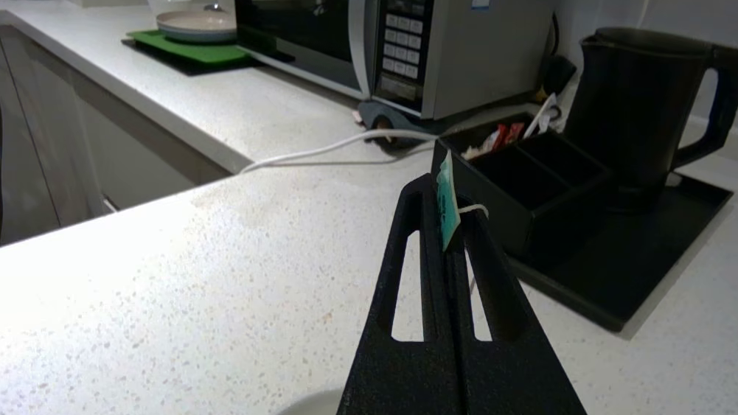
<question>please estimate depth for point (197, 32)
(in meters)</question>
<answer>0.992</answer>
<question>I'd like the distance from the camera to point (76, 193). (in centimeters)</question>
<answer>148.9</answer>
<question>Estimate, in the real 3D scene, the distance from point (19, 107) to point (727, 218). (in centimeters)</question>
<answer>166.2</answer>
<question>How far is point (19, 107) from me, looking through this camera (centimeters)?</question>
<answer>139.8</answer>
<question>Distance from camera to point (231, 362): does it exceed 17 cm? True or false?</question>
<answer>True</answer>
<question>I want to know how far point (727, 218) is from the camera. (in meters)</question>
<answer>0.545</answer>
